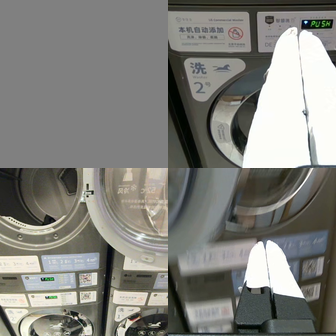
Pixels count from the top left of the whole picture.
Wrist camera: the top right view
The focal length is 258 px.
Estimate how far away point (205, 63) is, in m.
0.620
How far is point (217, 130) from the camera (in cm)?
77.4
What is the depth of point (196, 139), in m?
0.820
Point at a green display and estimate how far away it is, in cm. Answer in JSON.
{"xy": [316, 24], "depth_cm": 56.7}
